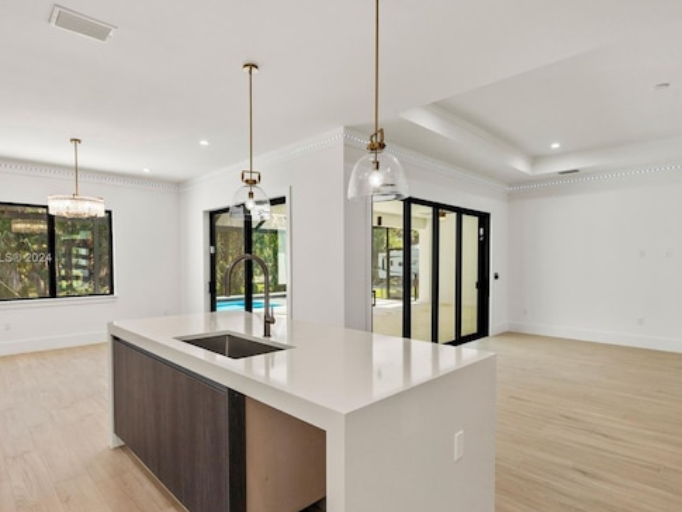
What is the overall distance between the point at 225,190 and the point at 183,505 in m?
4.64

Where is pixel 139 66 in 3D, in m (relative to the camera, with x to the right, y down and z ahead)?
(-1.43, -1.34, 2.80)

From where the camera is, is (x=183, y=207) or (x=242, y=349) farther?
(x=183, y=207)

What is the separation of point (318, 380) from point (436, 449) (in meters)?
0.55

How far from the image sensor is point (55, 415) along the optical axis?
10.8 feet

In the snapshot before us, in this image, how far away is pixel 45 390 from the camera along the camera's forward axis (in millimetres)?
3900

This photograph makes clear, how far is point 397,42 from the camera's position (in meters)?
2.57

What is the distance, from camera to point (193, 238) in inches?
262

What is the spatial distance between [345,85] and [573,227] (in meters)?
5.16

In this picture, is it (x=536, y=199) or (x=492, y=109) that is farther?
(x=536, y=199)

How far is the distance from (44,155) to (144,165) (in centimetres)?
119

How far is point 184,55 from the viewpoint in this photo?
8.72 ft

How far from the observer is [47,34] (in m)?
2.36

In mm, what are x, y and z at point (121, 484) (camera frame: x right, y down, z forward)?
(-1313, 1367, 2327)

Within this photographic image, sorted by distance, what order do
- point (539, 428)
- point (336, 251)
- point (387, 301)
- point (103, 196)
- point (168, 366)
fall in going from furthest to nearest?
point (103, 196), point (387, 301), point (336, 251), point (539, 428), point (168, 366)

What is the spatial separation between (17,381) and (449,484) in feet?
15.3

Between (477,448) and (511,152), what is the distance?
4905 millimetres

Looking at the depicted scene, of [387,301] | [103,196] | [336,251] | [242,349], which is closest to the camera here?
[242,349]

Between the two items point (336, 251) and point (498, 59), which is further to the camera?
point (336, 251)

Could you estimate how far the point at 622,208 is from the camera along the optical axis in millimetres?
6193

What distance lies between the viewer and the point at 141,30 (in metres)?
2.35

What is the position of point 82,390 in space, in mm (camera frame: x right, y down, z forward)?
(-2604, 1352, 3903)

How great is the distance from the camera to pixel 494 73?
3.02 m
